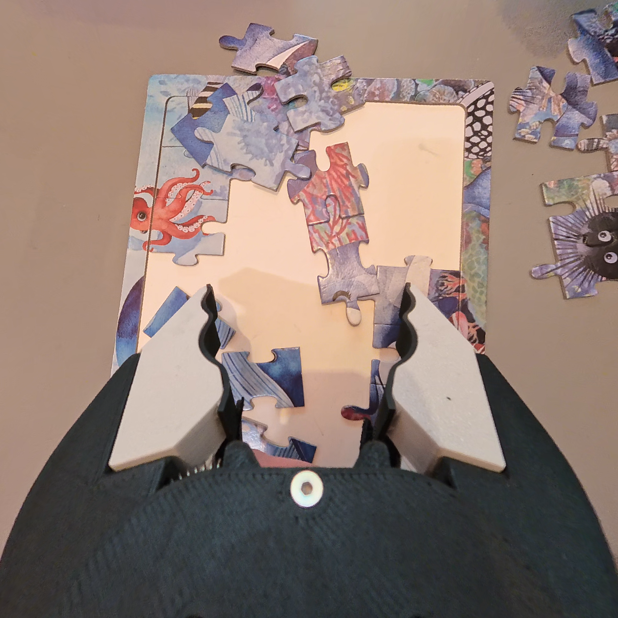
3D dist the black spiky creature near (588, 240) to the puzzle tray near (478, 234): 6.0 cm
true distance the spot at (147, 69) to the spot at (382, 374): 24.6 cm
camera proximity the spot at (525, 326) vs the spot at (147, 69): the spot at (525, 326)
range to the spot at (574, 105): 15.3 cm
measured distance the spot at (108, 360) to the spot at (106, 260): 6.2 cm
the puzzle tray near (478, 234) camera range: 15.1 cm
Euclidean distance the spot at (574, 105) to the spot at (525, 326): 13.4 cm
